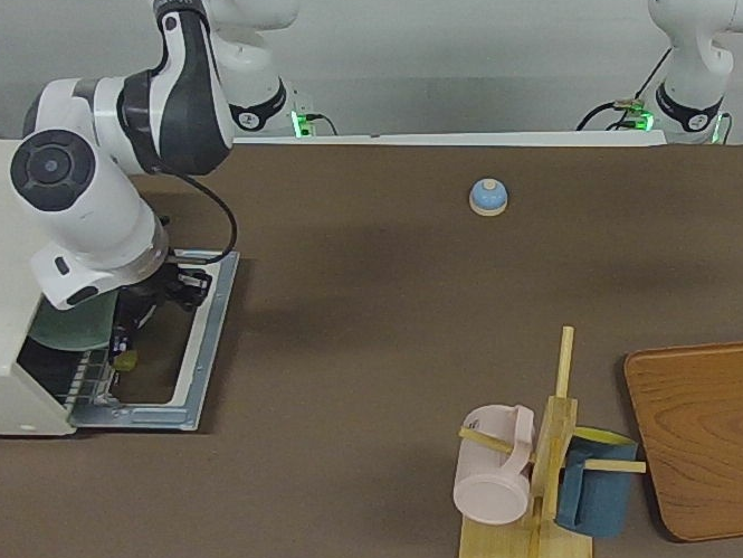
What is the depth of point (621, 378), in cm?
97.2
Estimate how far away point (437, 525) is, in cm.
85.5
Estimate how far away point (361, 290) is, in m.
1.056
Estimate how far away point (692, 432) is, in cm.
92.4
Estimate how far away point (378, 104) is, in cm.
195.0
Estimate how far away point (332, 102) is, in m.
1.943
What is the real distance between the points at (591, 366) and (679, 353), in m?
0.129
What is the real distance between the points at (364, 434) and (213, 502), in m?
0.204
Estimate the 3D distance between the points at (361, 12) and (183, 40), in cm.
112.6
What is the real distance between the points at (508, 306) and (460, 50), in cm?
101.5
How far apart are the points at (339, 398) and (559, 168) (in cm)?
56.3
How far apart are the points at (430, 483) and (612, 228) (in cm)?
51.7
